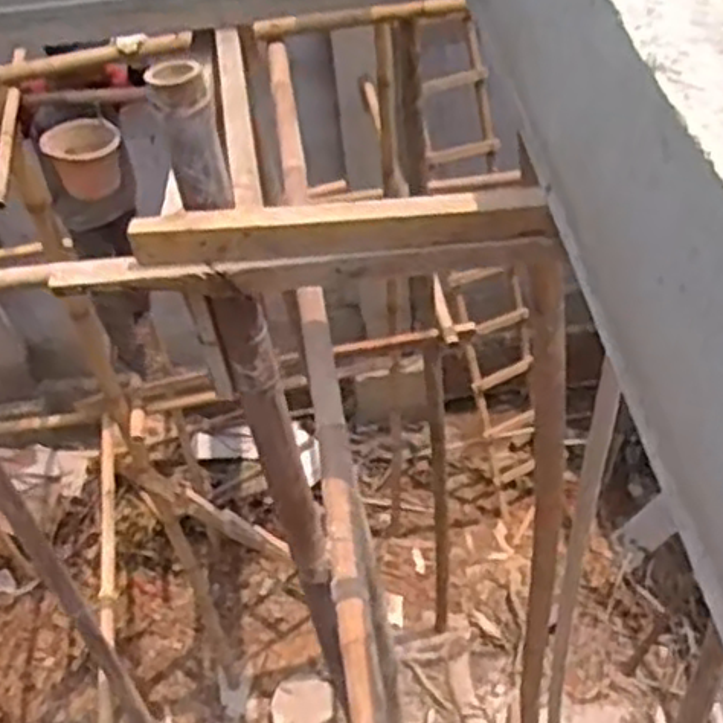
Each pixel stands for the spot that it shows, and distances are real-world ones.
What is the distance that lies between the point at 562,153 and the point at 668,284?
34.2cm

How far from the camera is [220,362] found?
141.9cm

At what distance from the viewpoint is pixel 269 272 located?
4.055ft

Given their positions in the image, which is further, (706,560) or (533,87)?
(533,87)

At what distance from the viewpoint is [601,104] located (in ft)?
2.993

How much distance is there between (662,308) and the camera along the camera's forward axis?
0.806m

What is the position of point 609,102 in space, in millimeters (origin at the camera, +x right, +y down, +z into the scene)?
(226, -236, 885)

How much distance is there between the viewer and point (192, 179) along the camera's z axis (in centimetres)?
117.7

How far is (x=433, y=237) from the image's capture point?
1.206 m

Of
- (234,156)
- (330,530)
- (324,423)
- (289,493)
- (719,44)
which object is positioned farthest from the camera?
(324,423)

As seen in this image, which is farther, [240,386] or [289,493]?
[289,493]

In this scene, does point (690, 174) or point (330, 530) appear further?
point (330, 530)

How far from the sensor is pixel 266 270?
1.234m

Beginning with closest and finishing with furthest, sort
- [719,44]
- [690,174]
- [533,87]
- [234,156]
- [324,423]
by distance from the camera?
[690,174]
[719,44]
[533,87]
[234,156]
[324,423]

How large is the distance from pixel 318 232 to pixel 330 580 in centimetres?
80.4

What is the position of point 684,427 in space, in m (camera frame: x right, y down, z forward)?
(0.268, 0.055, 0.793)

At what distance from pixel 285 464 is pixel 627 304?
76.0cm

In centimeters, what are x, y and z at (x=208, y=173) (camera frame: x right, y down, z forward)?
(-18.5, -22.7, 117.6)

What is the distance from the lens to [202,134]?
114.1 centimetres

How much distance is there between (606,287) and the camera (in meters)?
0.967

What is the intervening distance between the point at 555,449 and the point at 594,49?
1614 millimetres

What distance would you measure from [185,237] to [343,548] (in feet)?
2.608

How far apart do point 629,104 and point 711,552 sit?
38.0 centimetres
